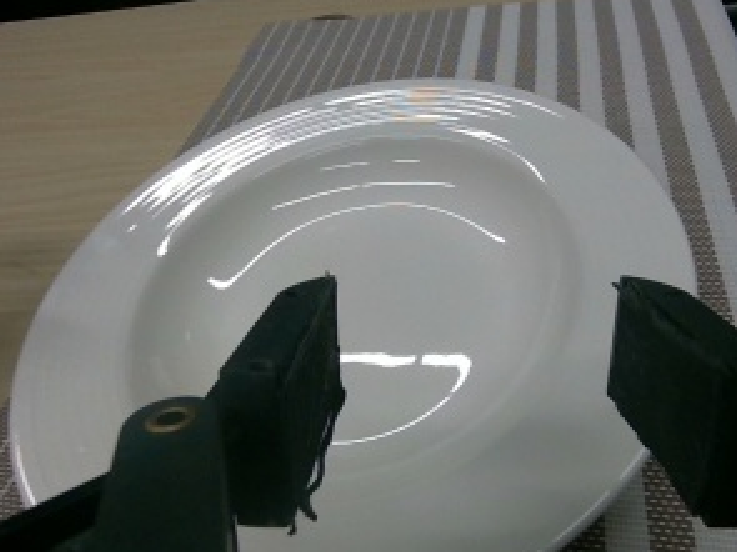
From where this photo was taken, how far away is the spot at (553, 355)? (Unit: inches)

6.4 inches, roughly.

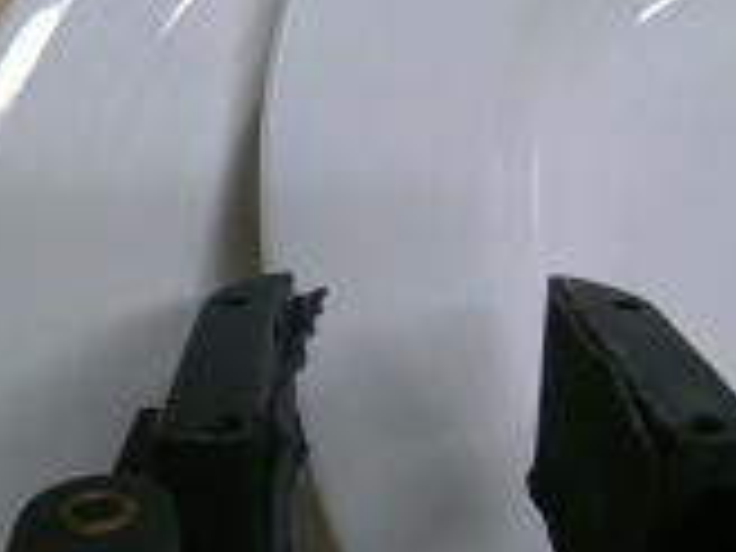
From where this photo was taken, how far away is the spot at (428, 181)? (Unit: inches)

4.6 inches, roughly.

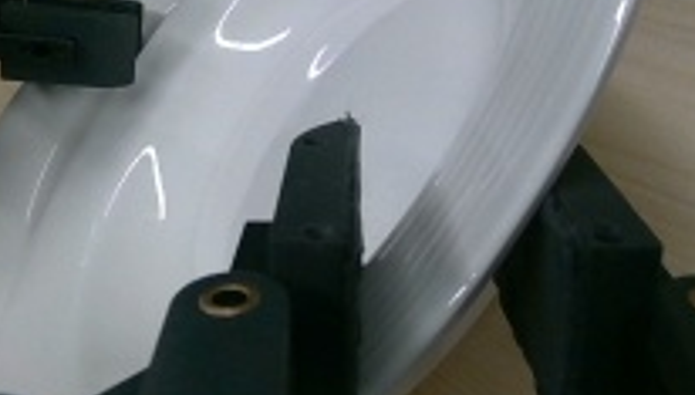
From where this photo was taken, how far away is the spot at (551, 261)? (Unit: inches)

3.1 inches, roughly.

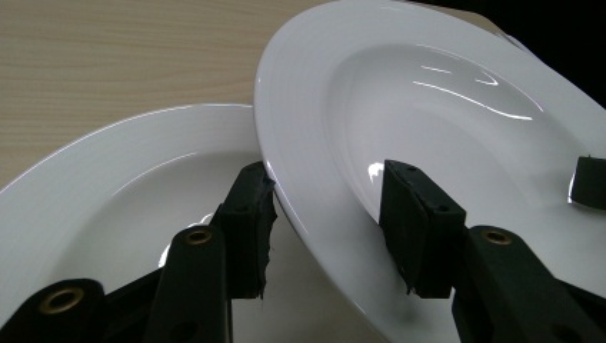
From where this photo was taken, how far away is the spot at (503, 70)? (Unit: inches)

7.3 inches, roughly.

